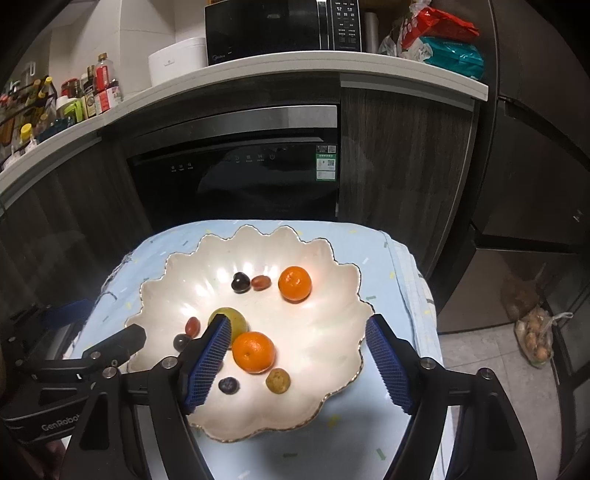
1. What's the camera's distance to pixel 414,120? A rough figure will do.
Its depth is about 15 inches.
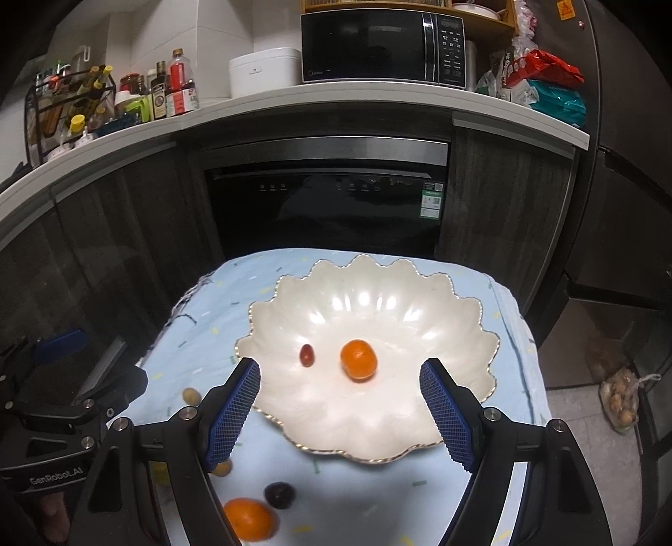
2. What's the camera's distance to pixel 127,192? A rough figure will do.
Its depth is about 15 inches.
